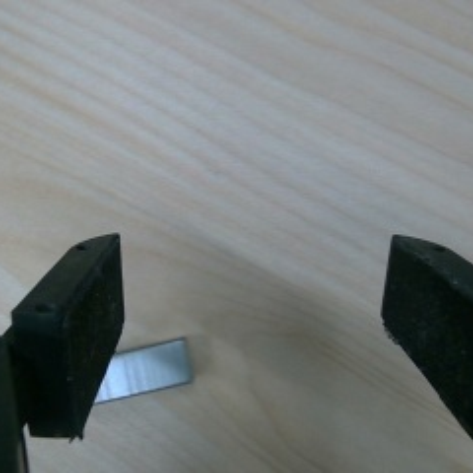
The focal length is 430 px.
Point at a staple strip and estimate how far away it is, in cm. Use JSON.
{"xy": [144, 373], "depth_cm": 12.1}
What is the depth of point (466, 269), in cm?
7.9
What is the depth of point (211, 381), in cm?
12.9
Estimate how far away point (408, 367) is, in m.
0.13
